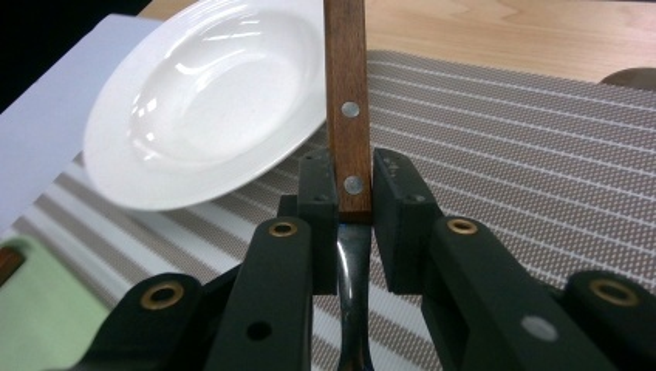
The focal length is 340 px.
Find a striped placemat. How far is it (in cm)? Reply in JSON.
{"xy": [529, 146], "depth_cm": 17.5}
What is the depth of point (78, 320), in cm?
20.4
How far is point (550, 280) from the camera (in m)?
0.143
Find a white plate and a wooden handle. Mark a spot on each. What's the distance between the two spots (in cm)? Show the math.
White plate: at (211, 104), depth ~ 26.1 cm
Wooden handle: at (347, 91), depth ~ 10.6 cm
Gap in the image plane ~ 10.2 cm
Depth gap = 26.1 - 10.6 = 15.5 cm
Total distance = sqrt(gap in the image plane**2 + depth gap**2) = sqrt(10.2**2 + 15.5**2) = 18.6 cm
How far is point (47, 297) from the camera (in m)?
0.220
